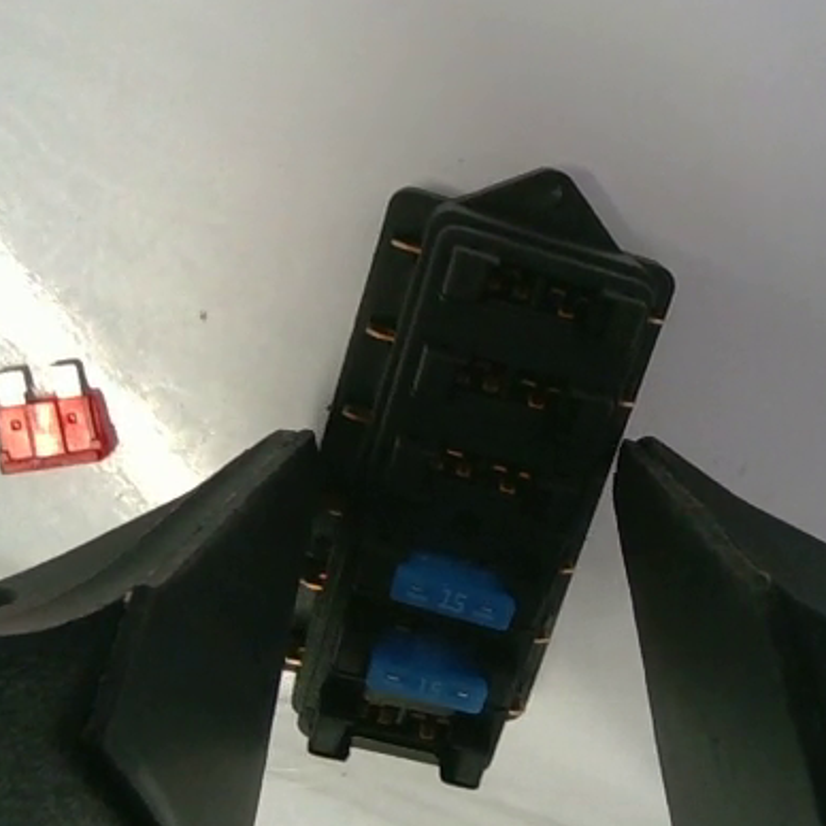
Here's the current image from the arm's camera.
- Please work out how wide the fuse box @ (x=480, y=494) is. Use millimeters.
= 48
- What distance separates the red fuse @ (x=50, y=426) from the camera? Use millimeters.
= 151
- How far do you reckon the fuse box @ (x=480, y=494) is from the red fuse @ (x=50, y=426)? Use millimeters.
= 80
